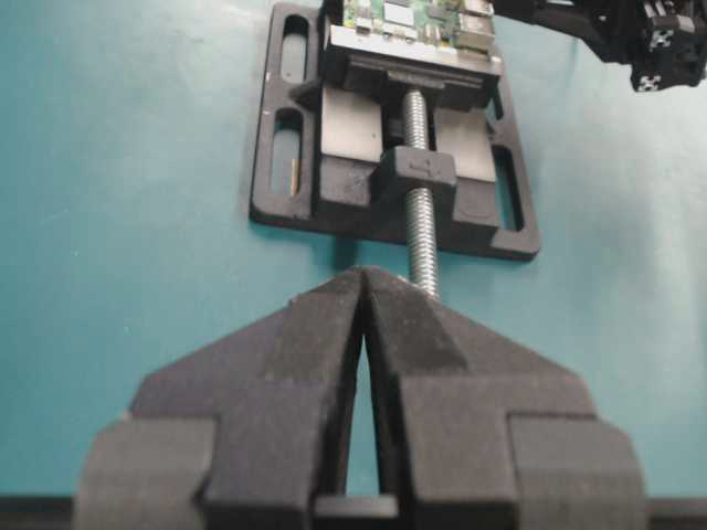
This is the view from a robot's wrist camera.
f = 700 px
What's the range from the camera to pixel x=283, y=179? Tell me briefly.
The camera is separated from pixel x=283, y=179 by 39.7 centimeters.
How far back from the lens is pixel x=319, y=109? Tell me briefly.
Looking through the camera, pixel x=319, y=109 is about 41.1 centimeters away.
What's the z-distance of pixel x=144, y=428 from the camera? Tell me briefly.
From where the picture was taken, pixel x=144, y=428 is about 7.4 centimeters away.
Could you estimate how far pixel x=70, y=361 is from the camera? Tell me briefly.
The depth of pixel x=70, y=361 is 30.5 centimeters.
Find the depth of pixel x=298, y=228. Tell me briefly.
The depth of pixel x=298, y=228 is 37.6 centimeters.
